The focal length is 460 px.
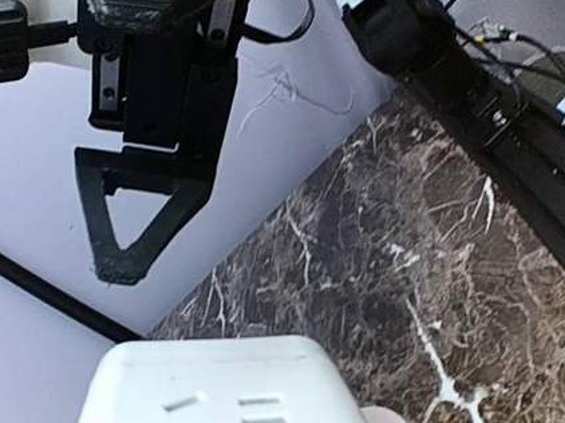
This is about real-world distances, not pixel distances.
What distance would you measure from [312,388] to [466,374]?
0.25m

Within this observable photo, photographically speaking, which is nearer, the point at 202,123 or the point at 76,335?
the point at 202,123

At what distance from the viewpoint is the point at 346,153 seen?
2.030 ft

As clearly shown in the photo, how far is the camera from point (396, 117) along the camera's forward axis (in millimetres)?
560

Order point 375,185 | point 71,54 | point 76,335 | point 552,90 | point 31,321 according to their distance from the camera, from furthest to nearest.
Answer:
point 76,335 → point 31,321 → point 375,185 → point 552,90 → point 71,54

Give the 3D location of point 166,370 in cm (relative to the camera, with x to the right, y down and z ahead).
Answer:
(-2.3, 3.2, 8.7)

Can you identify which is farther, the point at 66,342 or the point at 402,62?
the point at 66,342

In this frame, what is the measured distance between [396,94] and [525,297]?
1.227 ft

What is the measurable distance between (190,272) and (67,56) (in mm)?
712

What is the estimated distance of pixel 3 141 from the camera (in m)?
0.68

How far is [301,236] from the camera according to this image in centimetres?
58.2

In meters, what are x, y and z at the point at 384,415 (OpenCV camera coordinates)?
(0.072, 0.136, 0.285)

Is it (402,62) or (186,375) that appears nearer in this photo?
(186,375)

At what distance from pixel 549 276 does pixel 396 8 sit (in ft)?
0.83

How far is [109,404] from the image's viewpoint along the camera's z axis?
73mm

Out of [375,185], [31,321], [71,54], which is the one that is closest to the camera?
[71,54]

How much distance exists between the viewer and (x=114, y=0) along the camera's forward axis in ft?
0.29

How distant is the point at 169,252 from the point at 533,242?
66.0 cm

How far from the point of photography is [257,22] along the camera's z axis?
626 millimetres

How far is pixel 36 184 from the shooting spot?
28.83 inches

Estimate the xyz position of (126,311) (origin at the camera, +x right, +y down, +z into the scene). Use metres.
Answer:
(-0.323, 0.208, 0.902)

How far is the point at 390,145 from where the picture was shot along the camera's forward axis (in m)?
0.54

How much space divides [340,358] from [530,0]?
0.45 metres
